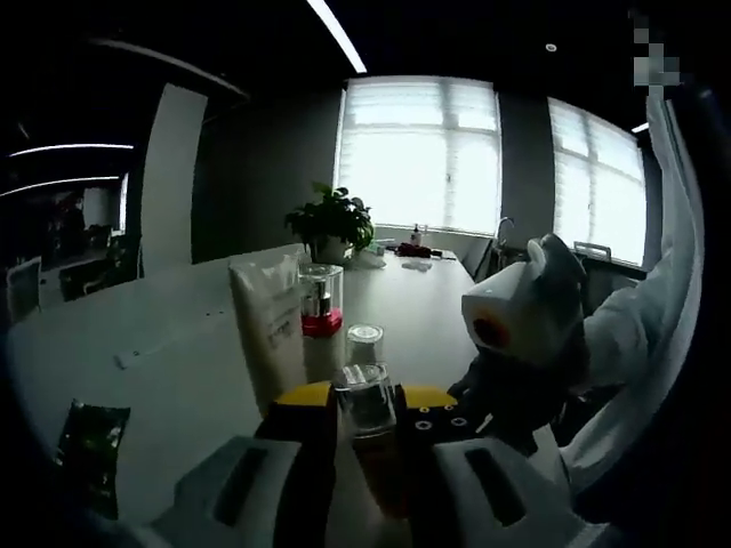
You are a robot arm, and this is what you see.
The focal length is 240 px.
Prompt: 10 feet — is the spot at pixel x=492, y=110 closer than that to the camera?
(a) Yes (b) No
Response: (a)

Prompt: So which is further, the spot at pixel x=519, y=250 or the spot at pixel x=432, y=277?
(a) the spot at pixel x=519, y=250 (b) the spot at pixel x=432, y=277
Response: (a)

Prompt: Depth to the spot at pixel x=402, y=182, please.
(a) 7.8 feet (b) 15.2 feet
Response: (a)

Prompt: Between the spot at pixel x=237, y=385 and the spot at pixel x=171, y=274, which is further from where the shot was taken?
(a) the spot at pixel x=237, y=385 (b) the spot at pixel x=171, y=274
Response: (b)

